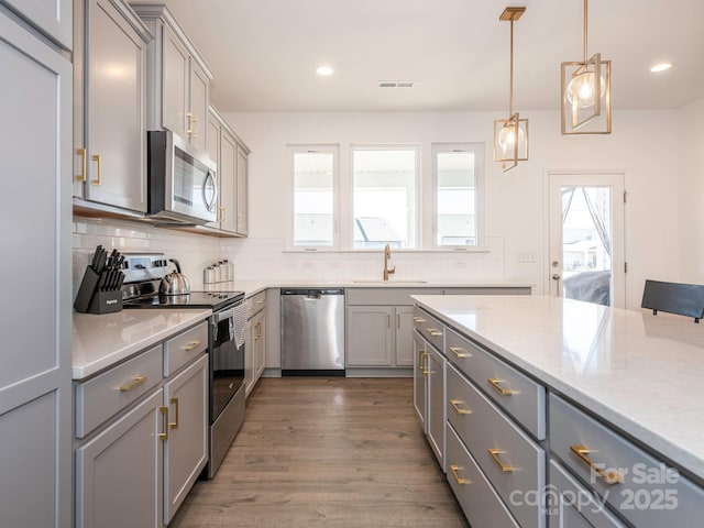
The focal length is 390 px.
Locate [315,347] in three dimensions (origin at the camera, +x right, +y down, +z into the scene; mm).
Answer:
(-353, 795, 3688)

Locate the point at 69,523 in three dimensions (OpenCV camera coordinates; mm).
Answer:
(-702, 645, 958)

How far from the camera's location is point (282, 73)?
11.0ft

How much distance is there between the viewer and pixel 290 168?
4.34 meters

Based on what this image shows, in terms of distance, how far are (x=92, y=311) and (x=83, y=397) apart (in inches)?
35.8

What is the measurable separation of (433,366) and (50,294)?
1.67 m

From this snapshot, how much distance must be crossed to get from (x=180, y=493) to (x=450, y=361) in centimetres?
127

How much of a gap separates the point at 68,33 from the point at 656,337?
192 centimetres

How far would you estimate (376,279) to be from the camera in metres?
4.29

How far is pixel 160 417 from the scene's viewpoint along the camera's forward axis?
1.43 metres

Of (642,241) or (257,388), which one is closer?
(257,388)

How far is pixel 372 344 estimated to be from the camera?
3691 millimetres

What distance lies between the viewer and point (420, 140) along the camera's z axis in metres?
4.30

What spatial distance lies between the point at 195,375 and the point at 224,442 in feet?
2.08

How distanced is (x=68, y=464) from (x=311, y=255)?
11.2 feet

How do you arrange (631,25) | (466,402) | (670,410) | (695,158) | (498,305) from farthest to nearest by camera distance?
(695,158) > (631,25) > (498,305) > (466,402) > (670,410)

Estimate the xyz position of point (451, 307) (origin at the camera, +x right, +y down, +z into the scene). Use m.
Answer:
(0.52, 0.23, 2.03)

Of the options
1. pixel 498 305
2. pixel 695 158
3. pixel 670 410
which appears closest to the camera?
pixel 670 410

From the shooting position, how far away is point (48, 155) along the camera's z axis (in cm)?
89

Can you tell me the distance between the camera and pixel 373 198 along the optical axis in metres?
4.37

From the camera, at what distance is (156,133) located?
6.43ft

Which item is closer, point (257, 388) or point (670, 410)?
point (670, 410)
